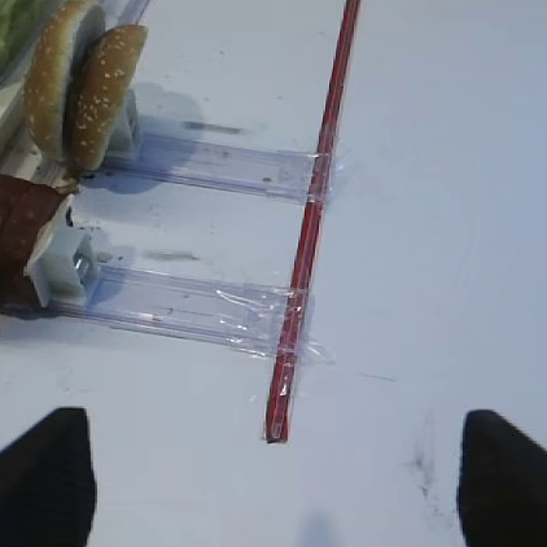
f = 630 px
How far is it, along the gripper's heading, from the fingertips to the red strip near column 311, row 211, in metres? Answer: roughly 0.26 m
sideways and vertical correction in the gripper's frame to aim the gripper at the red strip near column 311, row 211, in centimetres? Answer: 2 cm to the right, then 2 cm down
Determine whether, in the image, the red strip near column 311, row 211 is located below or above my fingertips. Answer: above
